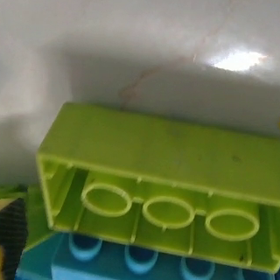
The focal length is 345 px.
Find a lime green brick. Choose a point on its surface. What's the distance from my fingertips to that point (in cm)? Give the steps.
Where the fingertips would meet: pixel (158, 217), depth ≈ 9.4 cm
Lime green brick: pixel (181, 156), depth ≈ 8.0 cm
Forward = object depth − fingertip depth = 8.0 − 9.4 = -1.4 cm
Right of the fingertips ≈ 0.5 cm
Down from the fingertips ≈ -1.9 cm
Distance = √(forward² + right² + down²) = √((-1.4)² + 0.5² + (-1.9)²) = 2.4 cm
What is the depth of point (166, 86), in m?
0.09
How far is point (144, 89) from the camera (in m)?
0.09
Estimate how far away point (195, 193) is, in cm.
8.2
